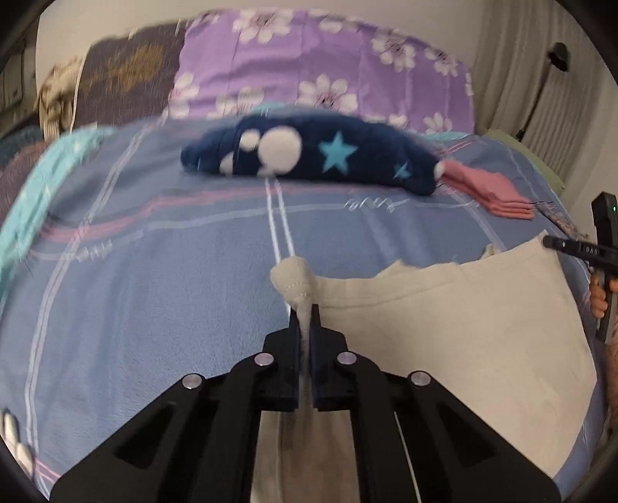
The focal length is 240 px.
Let me know the depth of the blue plaid blanket at (154, 289). Answer: 17.4 cm
Estimate depth: the cream garment at (463, 321). Answer: 16.5 cm
How far does the spot at (187, 221) lie from the point of view of this shot? Answer: 23.4 cm
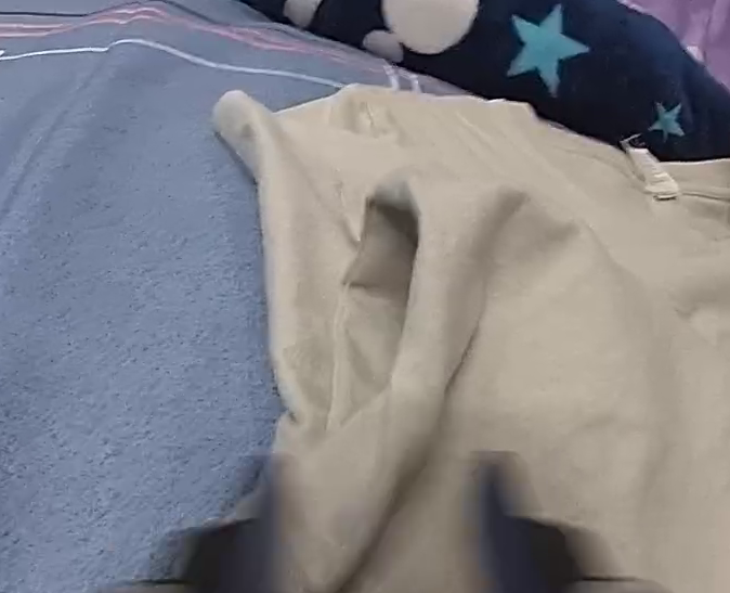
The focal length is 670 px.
Let me know the depth of the spot at (169, 179). Answer: 23.3 cm
Estimate depth: the spot at (120, 503). Answer: 14.2 cm
How far does the spot at (453, 87) lie from the point of view of this shot? Answer: 40.9 cm
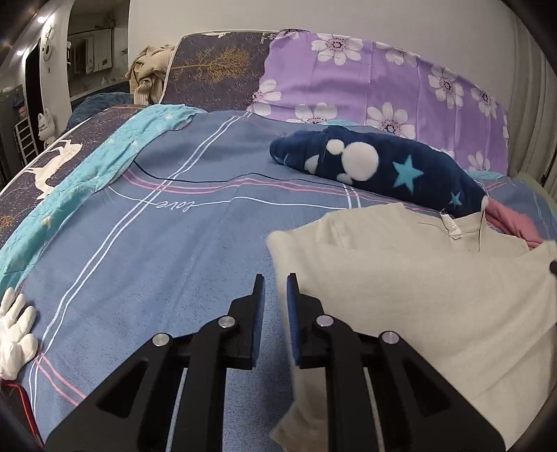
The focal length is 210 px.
Let me know the depth of the purple flowered pillow at (366, 87). Answer: 72.8 cm
Estimate depth: the cream shirt at (418, 289). Answer: 15.7 cm
How far does the blue striped bedsheet at (167, 243) lie from the point of view of this shot? Answer: 22.5 cm
